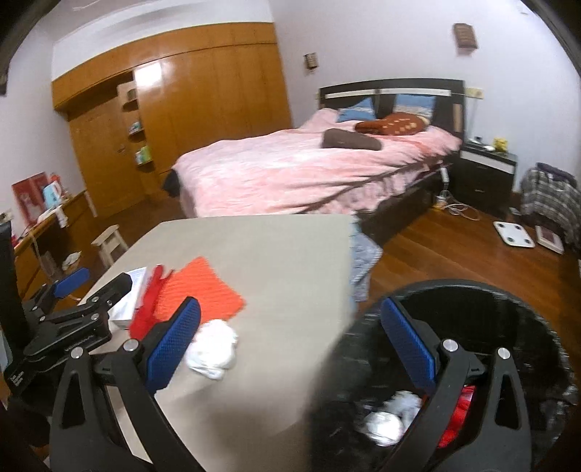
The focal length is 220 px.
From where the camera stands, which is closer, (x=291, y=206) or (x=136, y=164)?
(x=291, y=206)

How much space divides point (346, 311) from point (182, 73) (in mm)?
3415

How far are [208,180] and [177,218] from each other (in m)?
1.542

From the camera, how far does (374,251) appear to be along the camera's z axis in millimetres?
532

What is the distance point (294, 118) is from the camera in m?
3.303

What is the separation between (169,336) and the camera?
0.251 ft

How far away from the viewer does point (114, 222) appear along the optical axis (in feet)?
8.138

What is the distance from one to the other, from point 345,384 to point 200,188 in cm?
76.4

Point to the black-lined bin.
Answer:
[507,312]

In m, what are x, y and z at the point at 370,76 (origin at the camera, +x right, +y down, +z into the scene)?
(0.870, -1.790, 1.862)

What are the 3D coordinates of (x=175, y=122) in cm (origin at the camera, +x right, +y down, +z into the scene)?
(-157.9, -158.9, 244.9)

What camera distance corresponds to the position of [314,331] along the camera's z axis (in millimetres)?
247

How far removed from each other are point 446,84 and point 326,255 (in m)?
2.065

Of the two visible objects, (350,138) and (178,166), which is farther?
(178,166)

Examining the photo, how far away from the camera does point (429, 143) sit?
1160 millimetres

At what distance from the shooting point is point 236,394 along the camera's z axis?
18.5cm

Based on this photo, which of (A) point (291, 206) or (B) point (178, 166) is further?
(B) point (178, 166)

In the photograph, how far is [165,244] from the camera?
493 mm
